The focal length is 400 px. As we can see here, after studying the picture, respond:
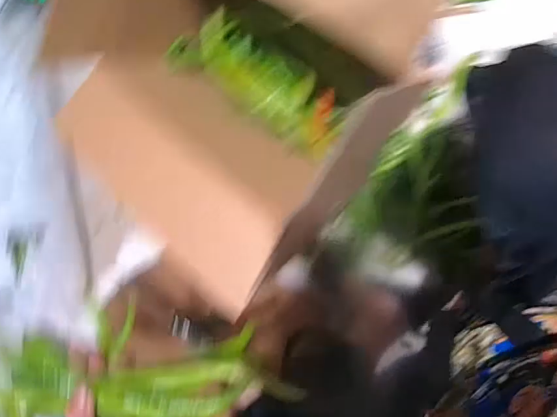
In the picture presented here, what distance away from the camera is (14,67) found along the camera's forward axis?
819mm

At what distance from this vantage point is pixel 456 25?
482mm

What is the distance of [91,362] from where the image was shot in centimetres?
30.0

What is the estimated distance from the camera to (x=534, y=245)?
0.20m

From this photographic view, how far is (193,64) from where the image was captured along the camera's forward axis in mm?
540

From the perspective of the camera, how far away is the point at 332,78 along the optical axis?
44.9 centimetres

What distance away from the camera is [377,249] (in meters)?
0.69
